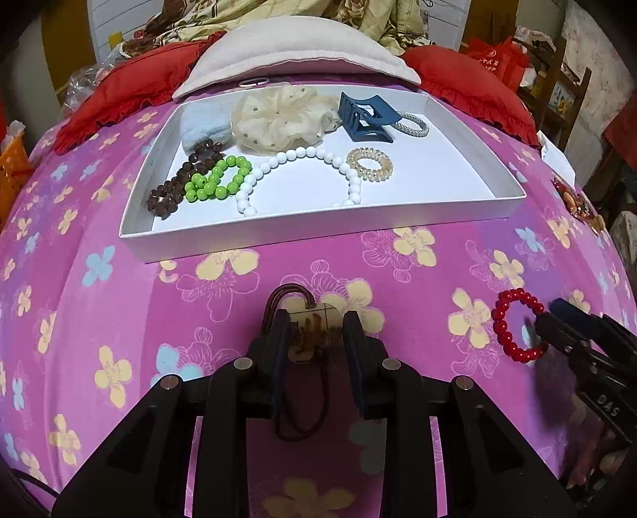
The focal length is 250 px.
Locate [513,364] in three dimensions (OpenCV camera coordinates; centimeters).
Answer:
(14.0, 7.3, 11.9)

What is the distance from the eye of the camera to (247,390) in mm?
69

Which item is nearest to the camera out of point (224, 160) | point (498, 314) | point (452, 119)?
point (498, 314)

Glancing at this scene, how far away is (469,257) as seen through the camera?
16.3 centimetres

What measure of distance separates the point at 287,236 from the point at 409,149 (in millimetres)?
174

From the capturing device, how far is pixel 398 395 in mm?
63

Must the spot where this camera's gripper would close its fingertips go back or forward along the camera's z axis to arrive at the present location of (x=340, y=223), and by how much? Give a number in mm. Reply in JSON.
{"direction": "forward", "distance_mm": 23}

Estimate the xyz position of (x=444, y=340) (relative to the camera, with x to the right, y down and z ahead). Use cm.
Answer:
(7.9, 4.8, 13.0)

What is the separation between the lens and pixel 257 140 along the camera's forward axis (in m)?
0.192

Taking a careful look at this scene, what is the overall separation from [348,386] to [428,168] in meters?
0.211

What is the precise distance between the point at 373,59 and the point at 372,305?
41.0 cm

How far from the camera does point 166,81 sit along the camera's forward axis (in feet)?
0.967

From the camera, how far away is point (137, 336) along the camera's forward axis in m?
0.120

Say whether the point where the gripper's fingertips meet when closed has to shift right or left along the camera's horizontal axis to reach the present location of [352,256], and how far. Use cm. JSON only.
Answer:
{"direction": "right", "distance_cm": 2.4}

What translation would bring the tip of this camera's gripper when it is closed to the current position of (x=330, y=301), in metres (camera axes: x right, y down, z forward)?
(0.009, -0.012, 0.011)

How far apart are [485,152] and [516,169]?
0.080 meters

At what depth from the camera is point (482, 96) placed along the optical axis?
31.7cm

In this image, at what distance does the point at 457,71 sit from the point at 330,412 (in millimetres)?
587

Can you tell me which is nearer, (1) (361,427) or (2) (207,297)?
(1) (361,427)

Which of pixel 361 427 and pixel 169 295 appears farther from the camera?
pixel 169 295

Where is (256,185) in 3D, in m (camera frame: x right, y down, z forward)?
(-0.047, -0.060, 0.185)

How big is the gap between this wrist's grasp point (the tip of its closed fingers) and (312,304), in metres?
0.013

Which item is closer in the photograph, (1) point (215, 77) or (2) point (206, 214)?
(2) point (206, 214)

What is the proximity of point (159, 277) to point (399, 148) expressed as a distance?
9.79 inches

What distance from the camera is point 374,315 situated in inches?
5.43

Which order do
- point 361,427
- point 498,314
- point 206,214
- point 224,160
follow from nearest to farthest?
1. point 361,427
2. point 498,314
3. point 206,214
4. point 224,160

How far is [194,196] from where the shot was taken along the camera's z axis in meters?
0.171
